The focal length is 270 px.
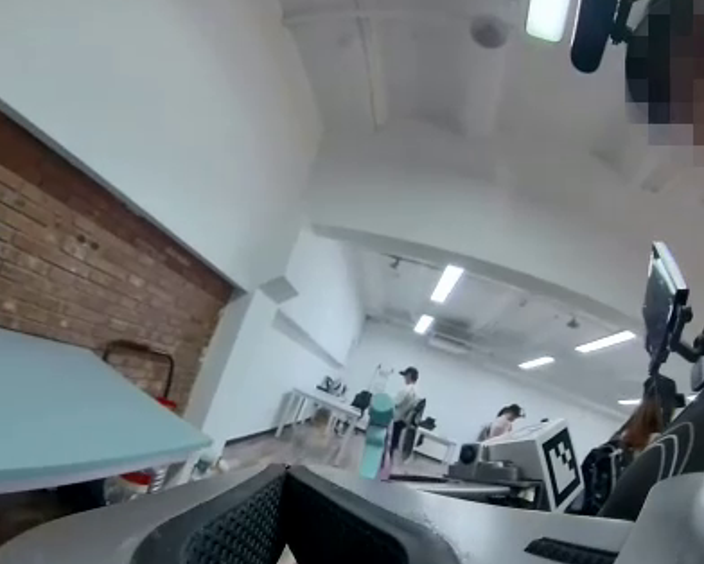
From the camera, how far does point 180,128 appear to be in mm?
1029

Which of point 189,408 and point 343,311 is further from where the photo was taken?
point 343,311

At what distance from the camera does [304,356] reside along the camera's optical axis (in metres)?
3.87

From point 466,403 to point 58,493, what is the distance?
6.70 m

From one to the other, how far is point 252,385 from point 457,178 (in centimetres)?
258.2

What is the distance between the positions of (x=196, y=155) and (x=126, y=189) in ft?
1.41

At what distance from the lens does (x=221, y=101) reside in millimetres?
1235

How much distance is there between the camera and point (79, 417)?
1.173 feet

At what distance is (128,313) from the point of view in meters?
1.03

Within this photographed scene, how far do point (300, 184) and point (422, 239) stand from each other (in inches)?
42.99

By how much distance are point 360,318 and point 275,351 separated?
365.6 cm

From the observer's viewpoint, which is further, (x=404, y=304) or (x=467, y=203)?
(x=404, y=304)

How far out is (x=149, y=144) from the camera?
0.90 meters

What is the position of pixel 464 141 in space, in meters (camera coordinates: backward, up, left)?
(-2.249, 1.180, -0.964)

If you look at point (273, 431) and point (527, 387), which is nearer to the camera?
point (273, 431)

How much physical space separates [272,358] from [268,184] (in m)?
1.82

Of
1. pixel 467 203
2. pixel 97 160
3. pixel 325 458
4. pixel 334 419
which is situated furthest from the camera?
pixel 334 419

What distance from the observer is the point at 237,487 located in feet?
0.23

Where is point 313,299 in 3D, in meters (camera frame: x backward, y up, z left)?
(-3.152, -0.193, 0.441)

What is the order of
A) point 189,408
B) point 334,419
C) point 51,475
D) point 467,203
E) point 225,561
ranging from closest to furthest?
point 225,561
point 51,475
point 189,408
point 467,203
point 334,419

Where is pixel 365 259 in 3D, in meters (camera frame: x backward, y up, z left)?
(-4.503, 0.363, -0.220)

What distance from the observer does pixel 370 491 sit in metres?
0.08

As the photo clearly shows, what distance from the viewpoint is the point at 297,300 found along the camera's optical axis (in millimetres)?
2692
